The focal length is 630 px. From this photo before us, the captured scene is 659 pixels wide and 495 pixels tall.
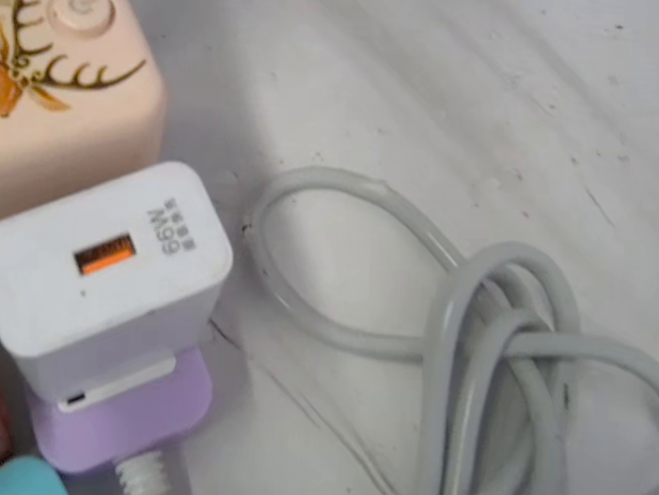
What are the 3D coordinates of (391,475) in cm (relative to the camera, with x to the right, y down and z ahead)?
(1.6, 6.6, 21.5)

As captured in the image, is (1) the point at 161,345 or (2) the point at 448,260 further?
(2) the point at 448,260

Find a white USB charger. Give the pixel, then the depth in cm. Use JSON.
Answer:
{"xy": [107, 263], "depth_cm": 12.8}

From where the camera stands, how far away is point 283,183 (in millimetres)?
241

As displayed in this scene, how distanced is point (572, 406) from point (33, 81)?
20.4 centimetres

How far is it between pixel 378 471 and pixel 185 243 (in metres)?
0.11

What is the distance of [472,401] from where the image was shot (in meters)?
0.23

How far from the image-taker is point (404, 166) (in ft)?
0.86

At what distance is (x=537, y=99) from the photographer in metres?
0.30

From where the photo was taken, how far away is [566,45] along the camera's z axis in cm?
31.7

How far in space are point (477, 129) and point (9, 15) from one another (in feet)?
0.65

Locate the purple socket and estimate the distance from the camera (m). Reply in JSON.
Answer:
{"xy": [136, 416], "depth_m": 0.164}

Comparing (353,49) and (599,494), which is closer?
(599,494)

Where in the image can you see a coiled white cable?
[546, 410]

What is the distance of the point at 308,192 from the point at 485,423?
0.305 feet

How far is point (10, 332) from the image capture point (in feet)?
0.38

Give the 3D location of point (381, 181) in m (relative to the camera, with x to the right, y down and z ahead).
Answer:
(0.016, -0.024, 0.257)

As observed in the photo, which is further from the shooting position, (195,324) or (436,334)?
(436,334)

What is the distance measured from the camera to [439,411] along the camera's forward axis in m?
0.23

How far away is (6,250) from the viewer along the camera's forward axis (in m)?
0.12
